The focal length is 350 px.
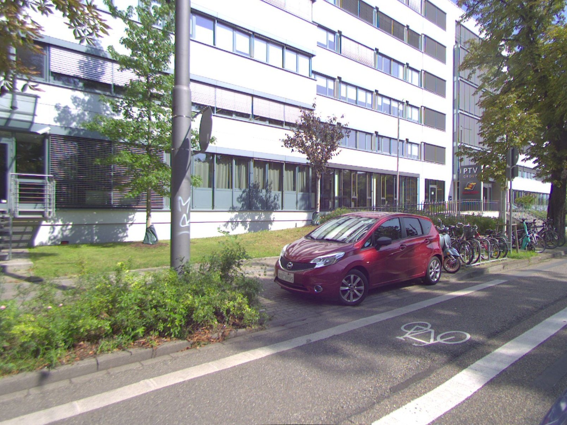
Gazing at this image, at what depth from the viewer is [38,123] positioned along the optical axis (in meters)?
12.6

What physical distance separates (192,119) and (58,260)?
246 inches

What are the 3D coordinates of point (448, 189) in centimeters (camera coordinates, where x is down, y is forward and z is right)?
(-210, 3259, 1565)

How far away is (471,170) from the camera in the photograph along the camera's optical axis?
32.0 metres

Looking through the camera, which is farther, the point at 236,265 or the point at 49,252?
the point at 49,252

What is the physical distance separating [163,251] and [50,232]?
5.13 metres

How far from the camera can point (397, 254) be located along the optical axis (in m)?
6.53

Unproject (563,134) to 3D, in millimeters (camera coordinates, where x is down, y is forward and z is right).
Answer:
(-3320, 15017, 12458)

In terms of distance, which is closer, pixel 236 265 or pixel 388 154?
pixel 236 265

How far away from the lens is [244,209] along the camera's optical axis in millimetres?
17522

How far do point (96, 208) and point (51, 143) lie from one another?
2.65 m

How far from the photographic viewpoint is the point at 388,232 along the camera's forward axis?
7.07 meters

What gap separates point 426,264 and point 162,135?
9.77m

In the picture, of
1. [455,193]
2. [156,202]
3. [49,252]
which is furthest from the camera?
[455,193]

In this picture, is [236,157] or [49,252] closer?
[49,252]

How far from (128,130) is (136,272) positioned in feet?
15.2

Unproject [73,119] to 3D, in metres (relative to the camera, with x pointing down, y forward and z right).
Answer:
(-3.25, 13.17, -7.62)

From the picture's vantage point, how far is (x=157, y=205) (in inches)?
590

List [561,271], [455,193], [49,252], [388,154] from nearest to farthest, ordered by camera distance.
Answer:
[561,271] < [49,252] < [388,154] < [455,193]

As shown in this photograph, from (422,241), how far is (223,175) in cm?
1187

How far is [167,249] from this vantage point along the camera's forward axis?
11.2 meters

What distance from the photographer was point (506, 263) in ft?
31.4

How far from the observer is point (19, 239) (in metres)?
12.4
